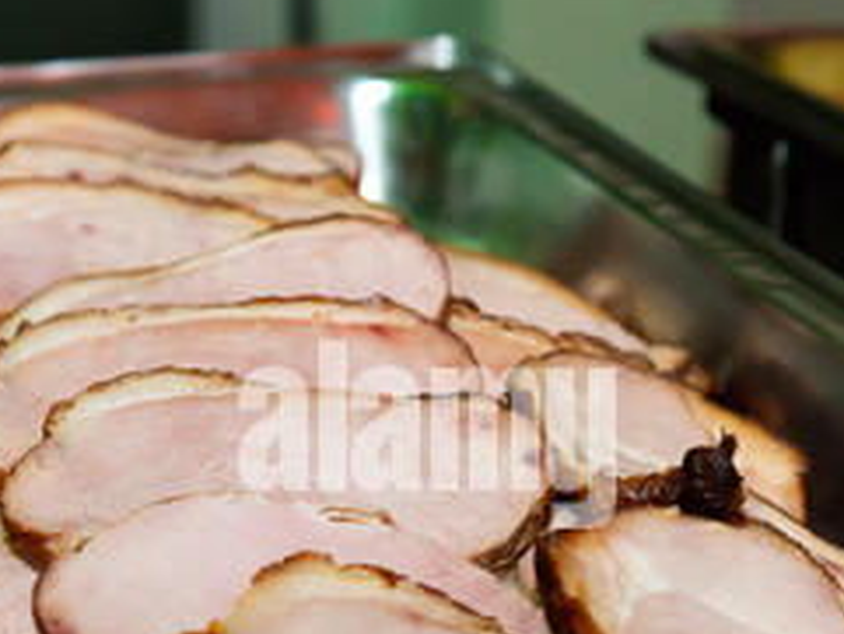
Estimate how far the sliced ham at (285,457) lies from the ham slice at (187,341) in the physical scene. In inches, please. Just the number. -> 2.7
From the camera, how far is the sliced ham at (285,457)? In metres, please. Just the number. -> 0.664
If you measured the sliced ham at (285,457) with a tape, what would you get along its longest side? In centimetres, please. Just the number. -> 12.9
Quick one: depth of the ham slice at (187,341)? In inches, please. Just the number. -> 28.3
